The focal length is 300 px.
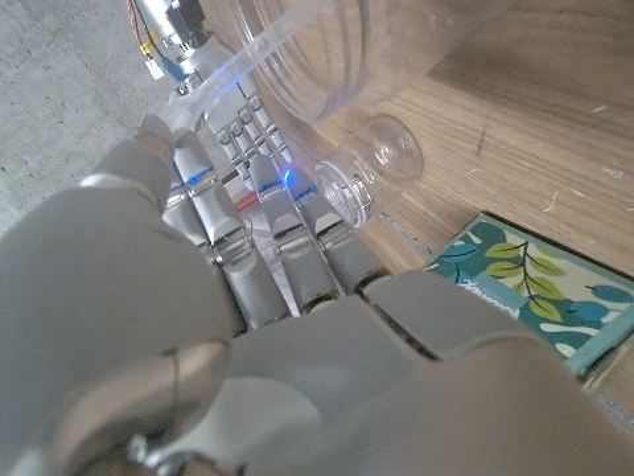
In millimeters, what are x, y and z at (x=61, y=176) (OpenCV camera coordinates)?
(-692, -154, 697)

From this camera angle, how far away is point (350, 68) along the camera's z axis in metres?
0.106

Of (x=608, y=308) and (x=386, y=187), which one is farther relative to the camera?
(x=386, y=187)

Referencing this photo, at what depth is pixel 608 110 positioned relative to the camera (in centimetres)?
17.6

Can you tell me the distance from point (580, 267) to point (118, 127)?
0.912 meters

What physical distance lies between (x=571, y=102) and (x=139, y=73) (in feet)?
2.736

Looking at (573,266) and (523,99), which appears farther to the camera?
(573,266)

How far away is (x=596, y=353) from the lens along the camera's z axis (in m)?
0.201

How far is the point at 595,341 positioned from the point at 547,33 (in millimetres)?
160

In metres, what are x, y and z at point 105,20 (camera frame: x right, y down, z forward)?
(-0.473, -0.446, 0.596)

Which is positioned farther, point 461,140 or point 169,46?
point 169,46

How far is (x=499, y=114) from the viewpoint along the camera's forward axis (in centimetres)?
22.2

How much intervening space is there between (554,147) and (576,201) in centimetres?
3.7

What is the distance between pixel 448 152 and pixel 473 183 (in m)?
0.031

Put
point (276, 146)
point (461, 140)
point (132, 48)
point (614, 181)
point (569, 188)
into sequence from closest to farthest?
point (614, 181) → point (569, 188) → point (461, 140) → point (276, 146) → point (132, 48)

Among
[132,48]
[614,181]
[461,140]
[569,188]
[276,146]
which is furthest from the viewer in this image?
[132,48]

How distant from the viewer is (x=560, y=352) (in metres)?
0.202

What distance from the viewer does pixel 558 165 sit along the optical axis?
0.698ft

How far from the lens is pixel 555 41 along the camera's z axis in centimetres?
17.4

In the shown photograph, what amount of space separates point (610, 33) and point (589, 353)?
15.4cm

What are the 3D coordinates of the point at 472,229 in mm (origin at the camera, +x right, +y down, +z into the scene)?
(127, -6, 276)

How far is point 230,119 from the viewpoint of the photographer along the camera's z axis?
399 mm

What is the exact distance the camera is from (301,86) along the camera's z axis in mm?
140
